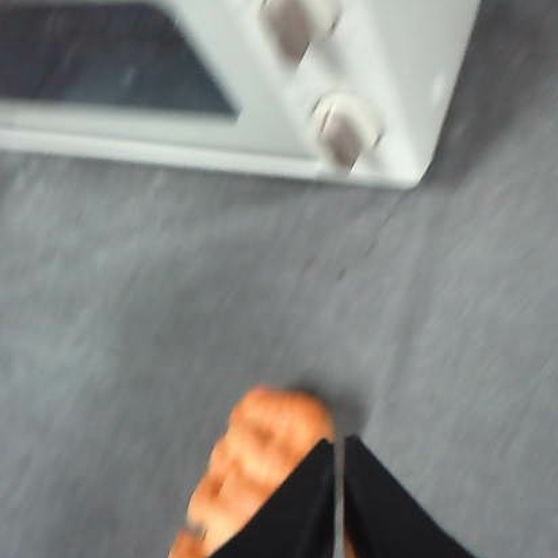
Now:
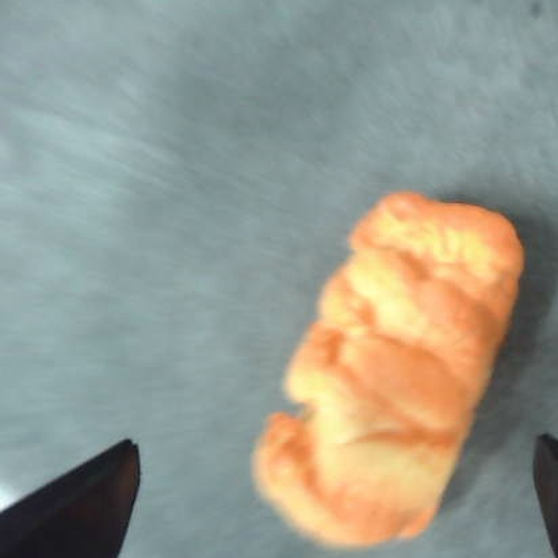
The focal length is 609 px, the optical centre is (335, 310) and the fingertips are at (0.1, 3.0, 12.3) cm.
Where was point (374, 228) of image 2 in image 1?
[243, 408]
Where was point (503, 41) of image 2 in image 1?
[324, 292]
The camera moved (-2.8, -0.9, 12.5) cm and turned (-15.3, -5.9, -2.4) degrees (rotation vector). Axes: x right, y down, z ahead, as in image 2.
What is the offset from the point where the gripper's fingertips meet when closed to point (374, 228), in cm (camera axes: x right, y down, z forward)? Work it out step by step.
In image 1: (243, 408)
Lens distortion: small
Without the rotation = (243, 408) rotated by (15.3, 5.9, 2.4) degrees = (307, 241)
Shift in x = 307 - 374 = -67 px
Pixels from centre = 307 - 335 = -28 px
Depth = (focal length · move right - pixels from centre · move ahead) / shift = (609 · (-2.8) - (-28) · 12.5) / (-67) = (-1705.2 - (-350)) / (-67) = -1355.2 / (-67) = 20.2 cm
Right of the camera = (x - centre x) · depth / focal length = (374 - 335) · 20.2 / 609 = 1.3 cm
Down from the camera = (y - centre y) · depth / focal length = (228 - 310) · 20.2 / 609 = -2.7 cm
Offset = (right, down, depth) - fingertips = (1.3, -2.7, 20.2) - (0.1, 3.0, 12.3) = (1.2, -5.7, 7.9) cm
Between the fingers? no
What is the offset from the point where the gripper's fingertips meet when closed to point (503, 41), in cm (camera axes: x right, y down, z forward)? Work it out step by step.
In image 1: (324, 292)
Lens distortion: small
Without the rotation = (324, 292) rotated by (15.3, 5.9, 2.4) degrees = (392, 124)
Shift in x = 392 - 503 = -111 px
Pixels from centre = 392 - 335 = 57 px
Depth = (focal length · move right - pixels from centre · move ahead) / shift = (609 · (-2.8) - 57 · 12.5) / (-111) = (-1705.2 - 712.5) / (-111) = -2417.7 / (-111) = 21.8 cm
Right of the camera = (x - centre x) · depth / focal length = (503 - 335) · 21.8 / 609 = 6.0 cm
Down from the camera = (y - centre y) · depth / focal length = (41 - 310) · 21.8 / 609 = -9.6 cm
Offset = (right, down, depth) - fingertips = (6.0, -9.6, 21.8) - (0.1, 3.0, 12.3) = (5.9, -12.6, 9.5) cm
Between the fingers? no
